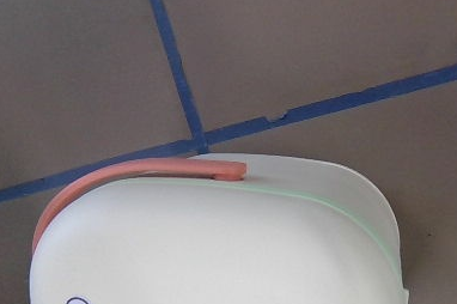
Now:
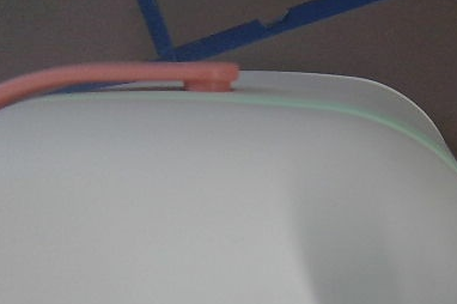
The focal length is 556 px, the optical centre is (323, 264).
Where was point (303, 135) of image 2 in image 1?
[282, 211]
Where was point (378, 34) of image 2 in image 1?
[351, 131]
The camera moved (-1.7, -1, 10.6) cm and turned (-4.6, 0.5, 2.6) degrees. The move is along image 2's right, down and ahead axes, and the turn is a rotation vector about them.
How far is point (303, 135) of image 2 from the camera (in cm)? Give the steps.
Same point in image 1: (282, 211)
Lens distortion: small
Corrected for the turn = (282, 211) rotated by (4.6, -0.5, -2.6) degrees = (273, 168)
Shift in y = 168 - 135 = 33 px
Pixels from centre = 168 - 264 = -96 px
Depth = (focal length * move down - pixels from centre * move ahead) / shift = (556 * (-1) - (-96) * 10.6) / 33 = (-556 - (-1017.6)) / 33 = 461.6 / 33 = 14.0 cm
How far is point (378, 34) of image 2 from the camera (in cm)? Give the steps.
Same point in image 1: (351, 131)
Lens distortion: small
Corrected for the turn = (351, 131) rotated by (4.6, -0.5, -2.6) degrees = (339, 82)
Shift in y = 82 - 34 = 48 px
Pixels from centre = 82 - 264 = -182 px
Depth = (focal length * move down - pixels from centre * move ahead) / shift = (556 * (-1) - (-182) * 10.6) / 48 = (-556 - (-1929.2)) / 48 = 1373.2 / 48 = 28.6 cm
